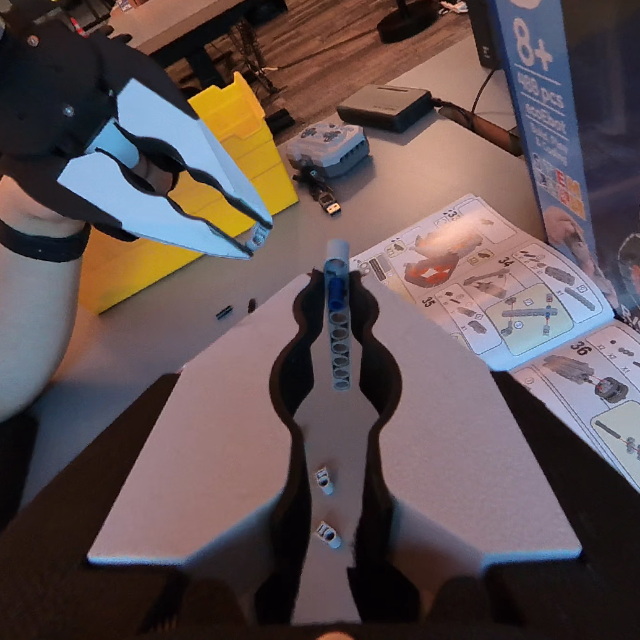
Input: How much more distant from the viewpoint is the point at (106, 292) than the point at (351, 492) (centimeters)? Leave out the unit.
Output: 27.2
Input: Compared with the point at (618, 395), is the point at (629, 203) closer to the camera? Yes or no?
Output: yes
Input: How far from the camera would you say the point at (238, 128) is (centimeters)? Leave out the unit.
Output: 66.0
